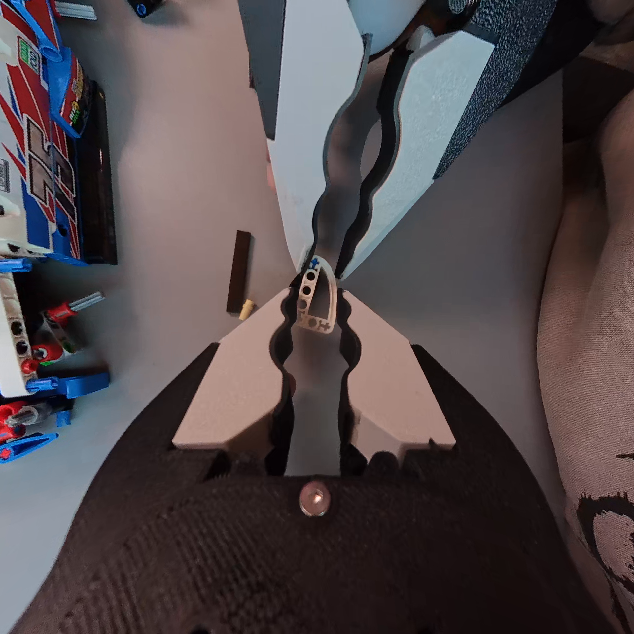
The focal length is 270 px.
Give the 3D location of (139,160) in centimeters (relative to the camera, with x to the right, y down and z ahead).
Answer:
(-9.9, -8.7, 14.9)

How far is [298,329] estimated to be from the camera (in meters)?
0.161

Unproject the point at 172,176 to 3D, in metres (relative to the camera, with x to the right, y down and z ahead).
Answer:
(-0.082, -0.080, 0.152)

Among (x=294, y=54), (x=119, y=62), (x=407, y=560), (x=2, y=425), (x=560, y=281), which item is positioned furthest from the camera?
(x=560, y=281)

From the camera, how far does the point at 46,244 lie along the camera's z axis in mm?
112

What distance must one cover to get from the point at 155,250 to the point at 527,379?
258mm

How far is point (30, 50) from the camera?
0.369ft

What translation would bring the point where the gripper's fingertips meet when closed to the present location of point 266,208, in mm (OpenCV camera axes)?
(-31, -51, 9)

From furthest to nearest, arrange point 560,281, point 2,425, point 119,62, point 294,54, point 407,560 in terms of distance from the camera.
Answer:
point 560,281, point 119,62, point 2,425, point 294,54, point 407,560

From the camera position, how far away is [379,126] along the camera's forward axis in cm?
17.9

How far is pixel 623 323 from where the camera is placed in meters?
0.141

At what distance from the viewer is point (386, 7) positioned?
0.091m

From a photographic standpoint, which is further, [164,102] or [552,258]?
[552,258]

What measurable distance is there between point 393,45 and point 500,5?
0.044 metres

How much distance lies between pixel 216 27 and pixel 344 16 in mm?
140

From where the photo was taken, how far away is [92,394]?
13.8 centimetres

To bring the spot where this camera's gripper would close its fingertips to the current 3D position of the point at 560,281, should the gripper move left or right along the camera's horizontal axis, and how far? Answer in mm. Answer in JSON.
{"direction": "right", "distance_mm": 170}

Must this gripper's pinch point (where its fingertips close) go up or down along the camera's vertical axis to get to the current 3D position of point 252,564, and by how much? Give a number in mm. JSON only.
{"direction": "down", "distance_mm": 54}

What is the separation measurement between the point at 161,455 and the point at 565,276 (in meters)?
0.250

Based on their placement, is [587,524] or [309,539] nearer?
[309,539]

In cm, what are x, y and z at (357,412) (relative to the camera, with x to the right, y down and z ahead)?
(1.1, 2.5, 7.1)

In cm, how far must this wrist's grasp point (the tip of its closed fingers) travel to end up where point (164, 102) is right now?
14.0

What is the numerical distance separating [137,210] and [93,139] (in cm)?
3.9

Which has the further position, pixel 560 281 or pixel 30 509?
pixel 560 281

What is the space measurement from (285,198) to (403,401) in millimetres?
91

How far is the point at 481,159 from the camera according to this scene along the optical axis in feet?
0.633

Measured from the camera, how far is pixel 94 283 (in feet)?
0.463
